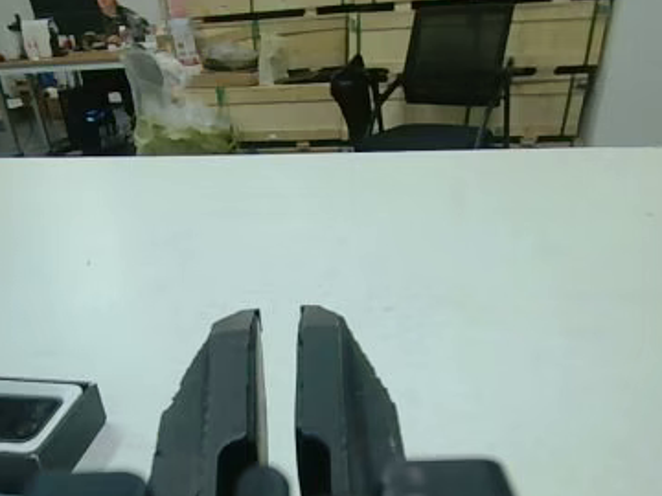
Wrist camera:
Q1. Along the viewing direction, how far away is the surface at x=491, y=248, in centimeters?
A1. 42.1

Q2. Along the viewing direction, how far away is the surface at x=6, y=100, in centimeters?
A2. 384.2

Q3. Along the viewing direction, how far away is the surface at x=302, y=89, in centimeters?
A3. 268.6

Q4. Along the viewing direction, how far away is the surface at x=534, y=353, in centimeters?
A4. 29.3

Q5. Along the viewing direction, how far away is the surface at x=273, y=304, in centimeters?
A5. 35.1

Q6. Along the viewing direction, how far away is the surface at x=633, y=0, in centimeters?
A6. 238.8

